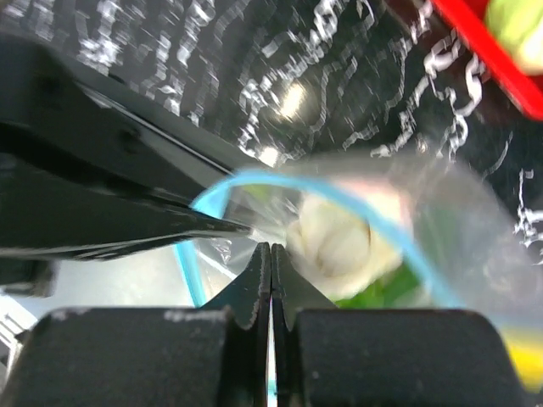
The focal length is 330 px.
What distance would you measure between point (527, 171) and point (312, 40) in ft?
0.87

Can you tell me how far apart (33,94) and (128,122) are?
42.6 cm

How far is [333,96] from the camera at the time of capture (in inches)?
14.95

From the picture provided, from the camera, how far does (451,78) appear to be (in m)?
0.34

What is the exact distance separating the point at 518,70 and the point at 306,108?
20.5 cm

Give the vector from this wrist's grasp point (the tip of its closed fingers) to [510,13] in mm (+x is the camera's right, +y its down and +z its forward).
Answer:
(182, -167, 102)

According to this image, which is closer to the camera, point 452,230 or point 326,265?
point 326,265

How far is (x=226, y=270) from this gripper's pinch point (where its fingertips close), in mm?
335

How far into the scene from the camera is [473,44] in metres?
0.26

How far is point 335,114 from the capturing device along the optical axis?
0.38 metres

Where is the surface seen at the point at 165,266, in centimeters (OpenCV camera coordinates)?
(-16.9, 9.2, 51.0)

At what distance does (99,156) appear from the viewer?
4.26 inches

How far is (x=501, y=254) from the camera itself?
1.139 feet

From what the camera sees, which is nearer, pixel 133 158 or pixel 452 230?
pixel 133 158

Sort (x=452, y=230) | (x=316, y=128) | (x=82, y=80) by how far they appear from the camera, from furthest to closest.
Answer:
(x=82, y=80) → (x=316, y=128) → (x=452, y=230)

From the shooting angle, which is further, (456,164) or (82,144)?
(456,164)

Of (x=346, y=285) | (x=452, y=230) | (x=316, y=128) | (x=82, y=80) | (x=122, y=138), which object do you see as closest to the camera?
(x=122, y=138)

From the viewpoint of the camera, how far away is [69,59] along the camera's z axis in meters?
0.50

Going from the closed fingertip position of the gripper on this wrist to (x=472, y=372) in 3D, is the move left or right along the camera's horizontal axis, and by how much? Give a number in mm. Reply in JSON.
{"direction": "right", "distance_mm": 20}

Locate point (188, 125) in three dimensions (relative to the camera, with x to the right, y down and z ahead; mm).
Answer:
(-117, -111, 452)

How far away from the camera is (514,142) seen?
0.33 meters

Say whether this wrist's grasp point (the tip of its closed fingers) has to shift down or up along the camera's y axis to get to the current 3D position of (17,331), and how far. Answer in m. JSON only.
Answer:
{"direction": "down", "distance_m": 0.237}

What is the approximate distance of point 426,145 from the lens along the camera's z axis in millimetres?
356

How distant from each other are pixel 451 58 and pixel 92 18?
481 mm

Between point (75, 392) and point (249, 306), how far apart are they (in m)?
0.05

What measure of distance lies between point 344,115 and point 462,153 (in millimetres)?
131

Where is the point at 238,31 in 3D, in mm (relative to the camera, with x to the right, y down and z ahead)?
(-44, -214, 403)
